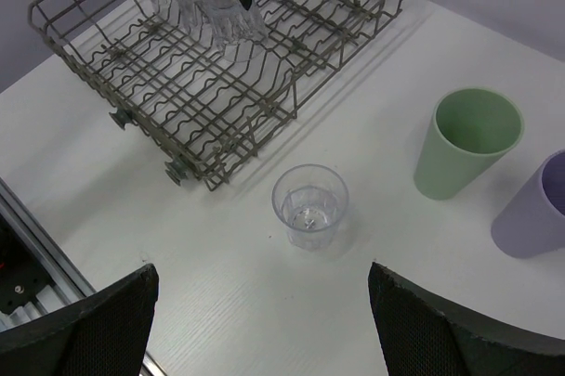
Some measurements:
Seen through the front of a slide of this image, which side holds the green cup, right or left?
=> right
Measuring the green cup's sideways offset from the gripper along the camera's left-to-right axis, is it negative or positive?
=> positive
